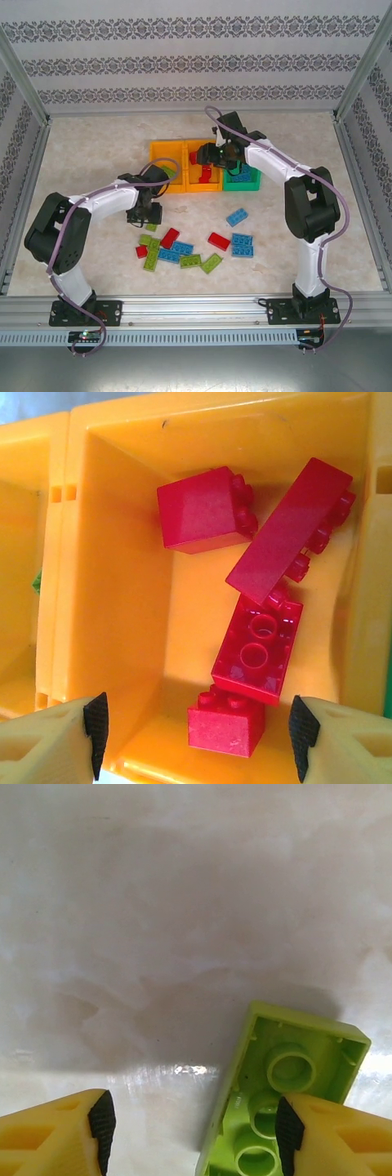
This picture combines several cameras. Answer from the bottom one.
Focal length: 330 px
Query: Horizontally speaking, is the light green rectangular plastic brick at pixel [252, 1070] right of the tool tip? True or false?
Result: True
